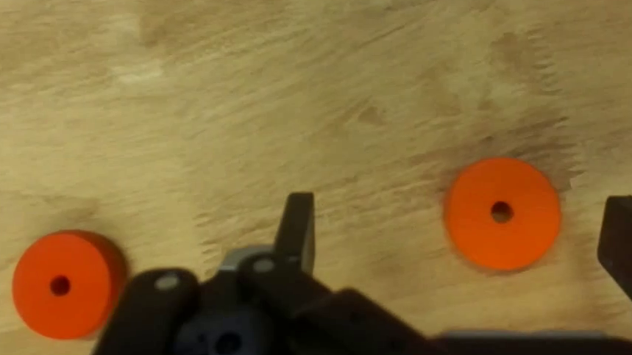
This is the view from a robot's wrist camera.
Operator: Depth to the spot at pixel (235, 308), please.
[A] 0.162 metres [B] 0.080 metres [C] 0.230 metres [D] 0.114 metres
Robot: [D] 0.114 metres
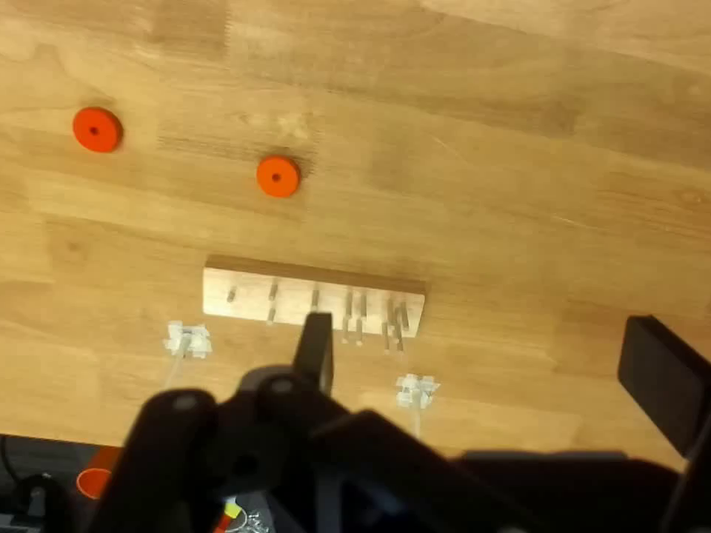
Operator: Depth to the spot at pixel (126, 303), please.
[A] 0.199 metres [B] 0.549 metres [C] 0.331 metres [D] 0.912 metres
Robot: [B] 0.549 metres
